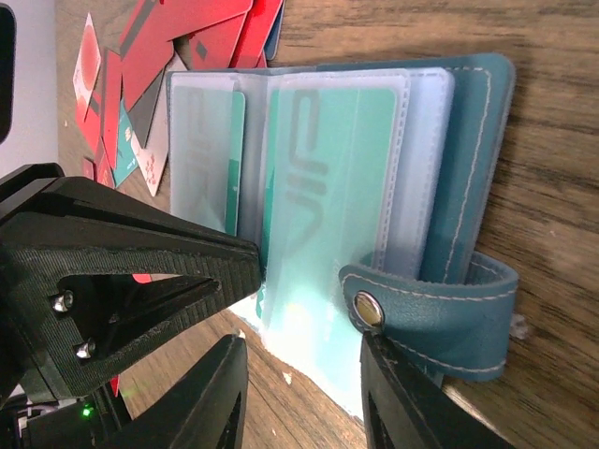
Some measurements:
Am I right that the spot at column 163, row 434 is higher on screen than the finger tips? No.
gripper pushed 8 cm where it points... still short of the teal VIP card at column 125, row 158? Yes.
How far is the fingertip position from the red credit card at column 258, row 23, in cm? 11.8
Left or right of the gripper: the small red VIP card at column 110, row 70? left
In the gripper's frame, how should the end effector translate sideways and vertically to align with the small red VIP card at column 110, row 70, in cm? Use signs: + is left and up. [+14.8, +6.1]
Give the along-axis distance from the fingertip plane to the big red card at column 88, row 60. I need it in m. 0.281
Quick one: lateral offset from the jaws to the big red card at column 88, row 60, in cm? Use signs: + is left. +19.2
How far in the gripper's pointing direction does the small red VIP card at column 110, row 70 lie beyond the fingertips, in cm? 22.7
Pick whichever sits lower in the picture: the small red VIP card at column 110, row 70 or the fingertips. The fingertips.
